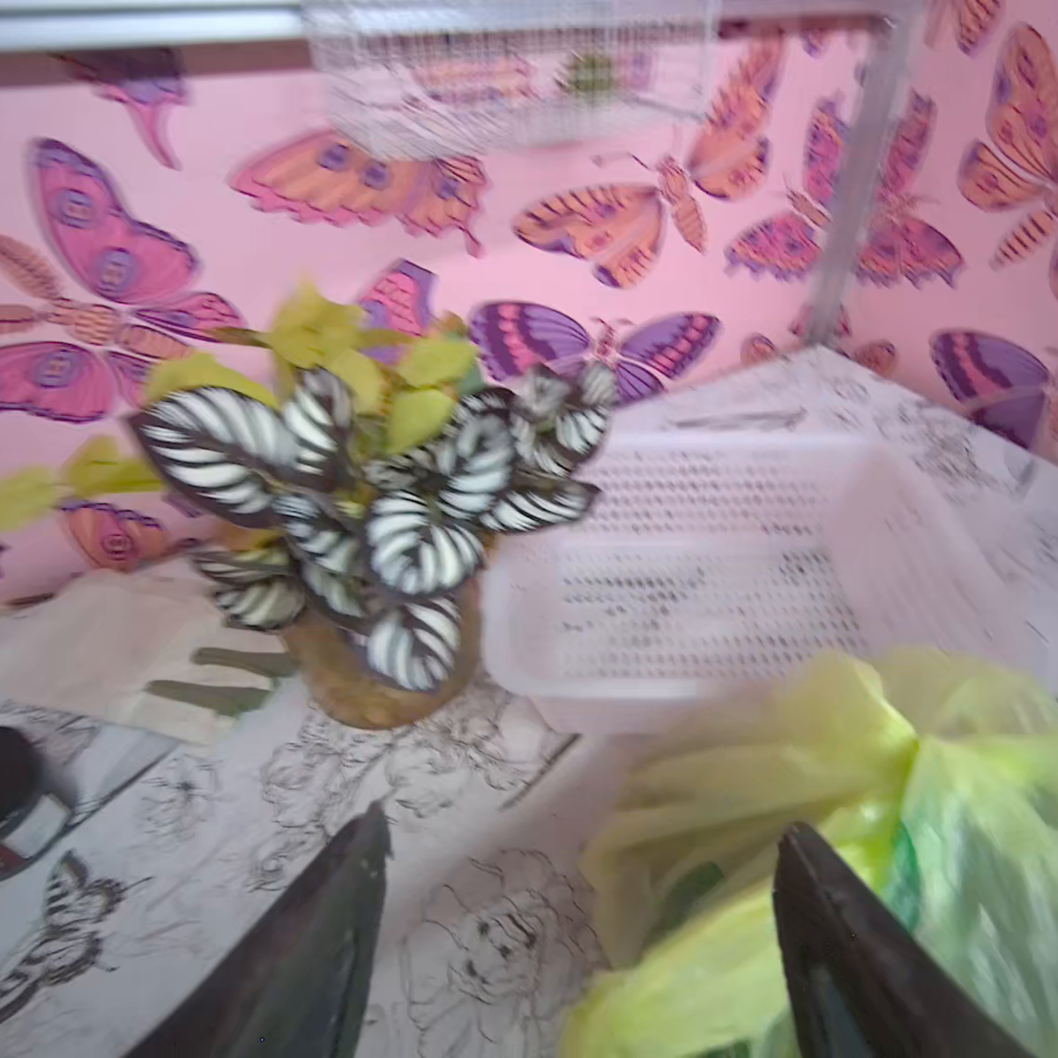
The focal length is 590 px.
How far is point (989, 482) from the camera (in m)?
0.661
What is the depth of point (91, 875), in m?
0.369
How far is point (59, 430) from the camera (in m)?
0.510
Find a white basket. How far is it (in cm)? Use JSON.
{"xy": [748, 553], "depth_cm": 57.3}
